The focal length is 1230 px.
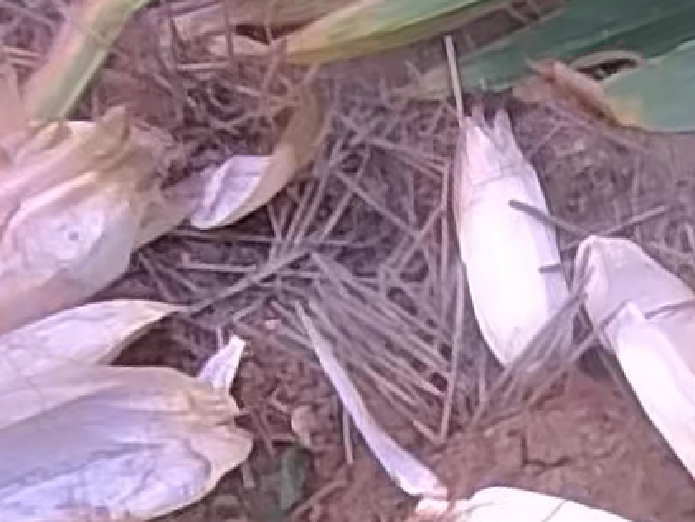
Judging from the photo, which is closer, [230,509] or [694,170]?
[230,509]

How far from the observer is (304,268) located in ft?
3.035

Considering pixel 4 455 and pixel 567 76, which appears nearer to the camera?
pixel 4 455

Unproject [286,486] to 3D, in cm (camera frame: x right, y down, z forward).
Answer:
(-3.9, 14.6, 80.3)

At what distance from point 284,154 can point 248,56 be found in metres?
0.120

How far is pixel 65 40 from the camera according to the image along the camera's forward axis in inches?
41.69

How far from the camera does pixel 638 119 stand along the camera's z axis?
977 mm

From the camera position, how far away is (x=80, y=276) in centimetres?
87.2

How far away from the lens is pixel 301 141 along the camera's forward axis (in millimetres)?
904

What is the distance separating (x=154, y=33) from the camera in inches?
39.97

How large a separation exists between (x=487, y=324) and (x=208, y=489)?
8.25 inches

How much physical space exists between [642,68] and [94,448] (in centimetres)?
51.0

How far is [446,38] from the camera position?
39.22 inches

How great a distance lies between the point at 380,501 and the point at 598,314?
189 mm

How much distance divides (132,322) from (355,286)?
0.177m

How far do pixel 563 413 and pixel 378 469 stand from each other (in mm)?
125

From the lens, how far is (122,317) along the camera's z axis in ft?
2.660

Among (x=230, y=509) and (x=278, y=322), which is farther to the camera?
(x=278, y=322)

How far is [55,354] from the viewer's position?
0.801 meters

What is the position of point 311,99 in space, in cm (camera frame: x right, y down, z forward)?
(-2.4, -11.5, 90.1)

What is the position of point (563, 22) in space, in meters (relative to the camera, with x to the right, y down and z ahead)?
(0.188, -0.207, 1.063)
